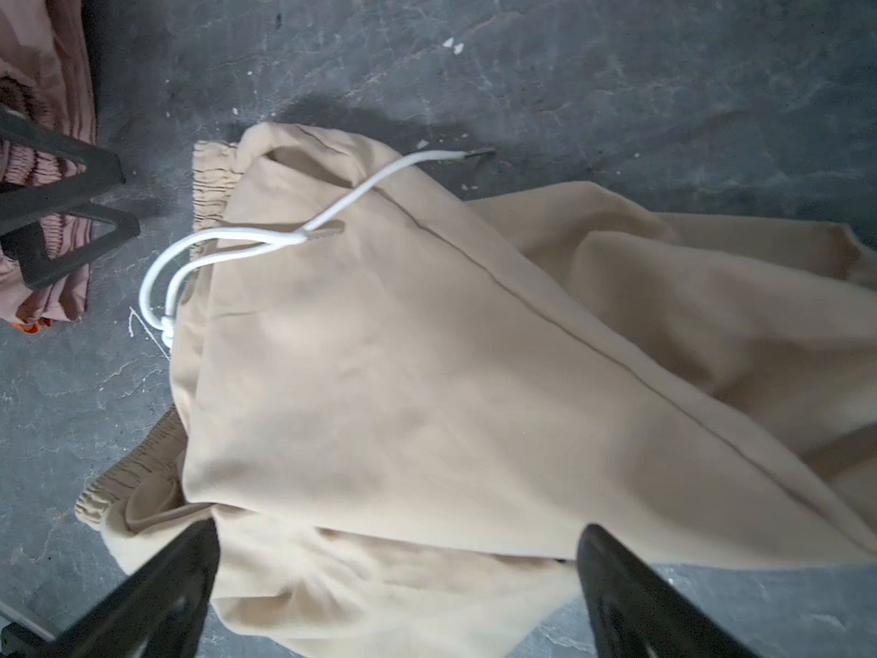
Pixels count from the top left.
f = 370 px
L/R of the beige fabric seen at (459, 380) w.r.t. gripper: right
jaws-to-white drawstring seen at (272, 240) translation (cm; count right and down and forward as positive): -6, -4, +13
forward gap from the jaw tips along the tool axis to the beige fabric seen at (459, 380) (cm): 6
